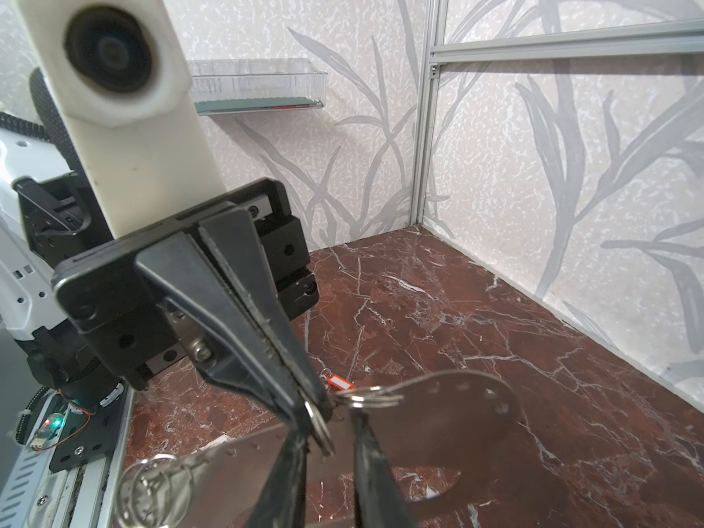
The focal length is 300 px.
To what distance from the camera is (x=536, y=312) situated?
574 millimetres

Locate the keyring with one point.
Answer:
[342,383]

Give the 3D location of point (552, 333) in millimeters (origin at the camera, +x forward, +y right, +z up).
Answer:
(533, 334, -110)

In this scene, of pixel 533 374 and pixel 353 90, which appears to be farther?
pixel 353 90

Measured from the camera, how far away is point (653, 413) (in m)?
0.419

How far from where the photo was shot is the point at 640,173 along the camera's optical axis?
0.458 meters

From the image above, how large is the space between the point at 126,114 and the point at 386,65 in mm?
740

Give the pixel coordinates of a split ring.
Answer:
(324, 437)

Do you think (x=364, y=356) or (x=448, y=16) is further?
(x=448, y=16)

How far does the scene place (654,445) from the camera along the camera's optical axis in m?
0.386

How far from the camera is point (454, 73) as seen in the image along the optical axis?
2.272 feet

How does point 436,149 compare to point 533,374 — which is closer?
point 533,374

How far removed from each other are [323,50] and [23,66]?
528 millimetres

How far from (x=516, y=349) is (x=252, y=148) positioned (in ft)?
2.081

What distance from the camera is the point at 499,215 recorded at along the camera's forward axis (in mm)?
678

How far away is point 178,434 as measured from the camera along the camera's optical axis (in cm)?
37.9

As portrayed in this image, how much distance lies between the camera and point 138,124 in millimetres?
101

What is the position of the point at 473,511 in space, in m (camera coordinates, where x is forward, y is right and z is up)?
(0.324, 0.126, -0.245)

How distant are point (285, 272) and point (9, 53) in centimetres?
66.9
